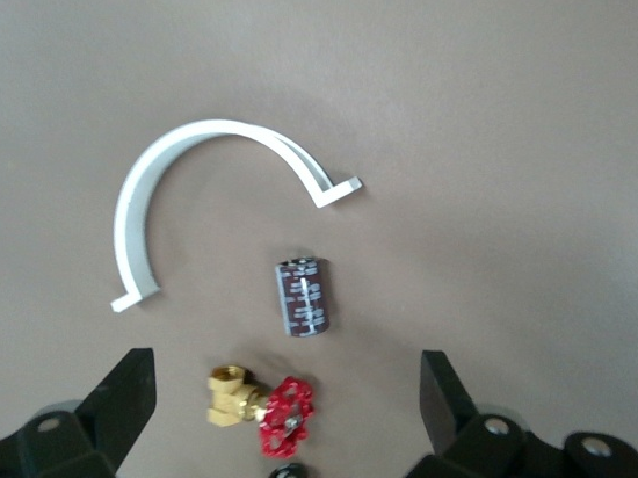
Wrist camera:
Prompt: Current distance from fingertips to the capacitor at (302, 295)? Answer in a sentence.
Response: The capacitor at (302, 295) lies roughly 12.0cm from the fingertips.

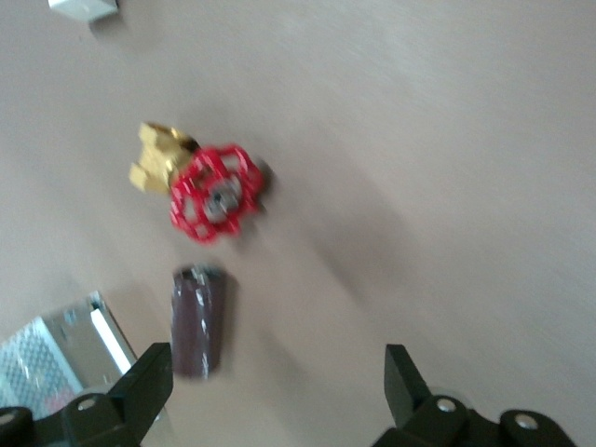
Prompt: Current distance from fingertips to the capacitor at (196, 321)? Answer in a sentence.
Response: The capacitor at (196, 321) lies roughly 6.3cm from the fingertips.

